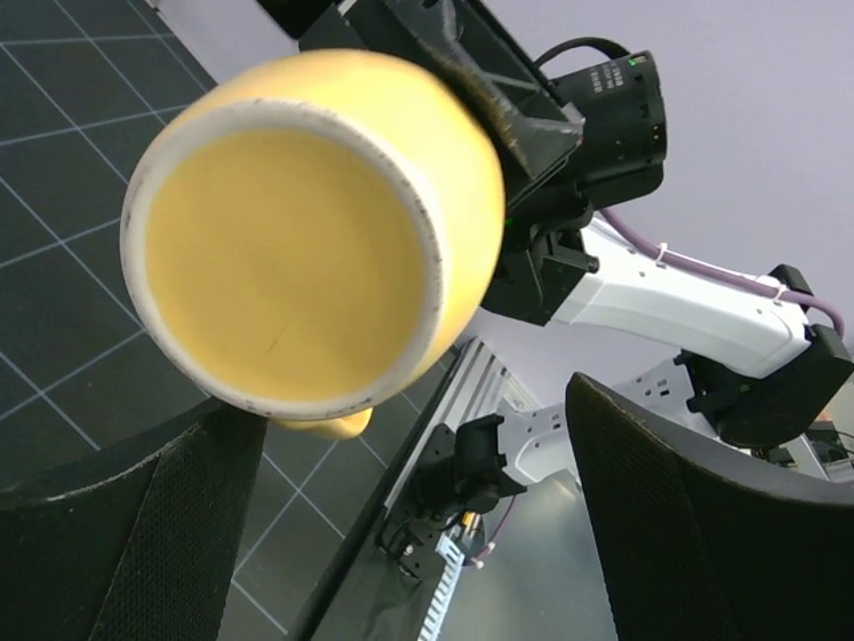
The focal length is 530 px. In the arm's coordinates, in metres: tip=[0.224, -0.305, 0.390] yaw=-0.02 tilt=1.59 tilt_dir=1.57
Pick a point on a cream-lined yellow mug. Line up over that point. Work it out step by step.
Cream-lined yellow mug: pixel (312, 217)
Spot straight below the gripper: (73, 617)
Error right in the image ≈ -0.059 m (as if seen from straight overhead; perspective puts the point's pixel right of the landing spot)
Error up in the image ≈ -0.016 m (as if seen from straight overhead; perspective puts the point's pixel above the landing spot)
Image right, in the arm's axes = (cos(yaw), sin(yaw)) = (cos(-0.02), sin(-0.02)) = (1.000, -0.020)
Image up, in the arm's axes = (-sin(yaw), cos(yaw)) = (0.020, 1.000)
Move = error right * image right + error up * image up = -0.059 * (1.000, -0.020) + (-0.016) * (0.020, 1.000) = (-0.059, -0.015) m
New position = tip + move = (0.224, -0.305) + (-0.059, -0.015) = (0.165, -0.320) m
Length of the move = sqrt((-0.059)^2 + (-0.015)^2) = 0.061 m
Lined up before moving (within 0.02 m)? 0.061 >= 0.02, so no
